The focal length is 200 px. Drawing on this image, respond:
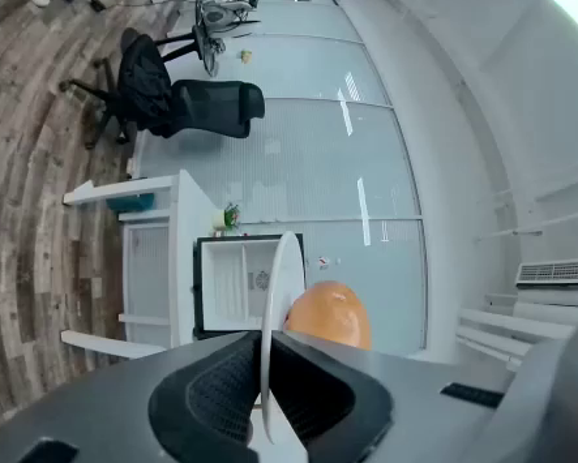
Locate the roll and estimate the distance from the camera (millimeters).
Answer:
[328, 313], 128 millimeters

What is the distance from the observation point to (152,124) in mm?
833

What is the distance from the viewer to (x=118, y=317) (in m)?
0.988

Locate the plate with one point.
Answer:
(282, 281)

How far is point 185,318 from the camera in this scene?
653 millimetres

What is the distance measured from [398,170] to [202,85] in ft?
5.254

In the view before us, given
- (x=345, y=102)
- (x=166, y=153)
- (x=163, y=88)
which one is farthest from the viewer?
(x=345, y=102)

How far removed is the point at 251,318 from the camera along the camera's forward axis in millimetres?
864

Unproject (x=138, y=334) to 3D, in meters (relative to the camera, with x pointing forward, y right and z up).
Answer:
(1.065, -1.052, -0.746)

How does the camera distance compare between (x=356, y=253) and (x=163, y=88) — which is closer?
(x=163, y=88)

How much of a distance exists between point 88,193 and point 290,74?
5.936ft

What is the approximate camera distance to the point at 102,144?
88.7cm

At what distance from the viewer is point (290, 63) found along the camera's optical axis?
155.0 centimetres

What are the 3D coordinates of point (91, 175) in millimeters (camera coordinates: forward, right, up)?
(825, -1175, 352)

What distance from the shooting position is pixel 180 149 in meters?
1.313

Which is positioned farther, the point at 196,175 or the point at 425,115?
the point at 425,115

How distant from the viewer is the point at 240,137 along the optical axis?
1175 millimetres

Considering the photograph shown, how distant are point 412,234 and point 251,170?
4.363 ft

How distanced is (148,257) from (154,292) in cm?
25.4
